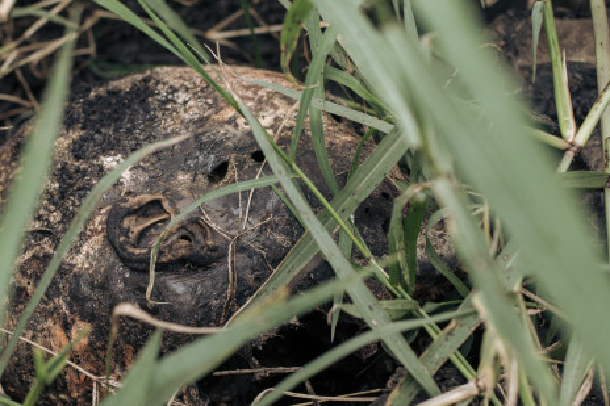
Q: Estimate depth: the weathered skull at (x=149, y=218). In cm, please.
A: 42.8cm
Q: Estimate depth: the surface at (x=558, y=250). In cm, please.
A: 24.1cm
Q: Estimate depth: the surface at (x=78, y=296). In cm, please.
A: 43.1cm
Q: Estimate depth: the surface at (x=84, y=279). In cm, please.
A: 43.0cm
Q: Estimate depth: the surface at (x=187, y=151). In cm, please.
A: 43.8cm
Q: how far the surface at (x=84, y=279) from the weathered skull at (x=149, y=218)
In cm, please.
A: 3.8cm
